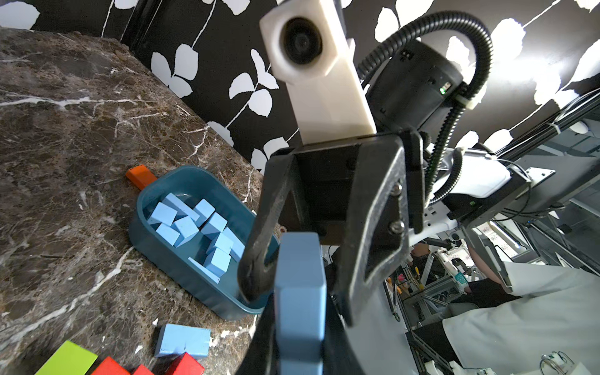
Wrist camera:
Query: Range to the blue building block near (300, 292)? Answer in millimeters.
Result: It's 57 mm away.
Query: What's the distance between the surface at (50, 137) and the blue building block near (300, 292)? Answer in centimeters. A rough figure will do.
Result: 43 cm or so.
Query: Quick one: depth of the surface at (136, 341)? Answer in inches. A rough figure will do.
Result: That's 9 in.
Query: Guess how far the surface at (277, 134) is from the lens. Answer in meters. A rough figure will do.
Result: 0.69 m, roughly.
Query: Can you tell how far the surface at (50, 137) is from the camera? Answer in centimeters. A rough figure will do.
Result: Maybe 30 cm.
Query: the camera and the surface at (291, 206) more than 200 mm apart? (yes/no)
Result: No.
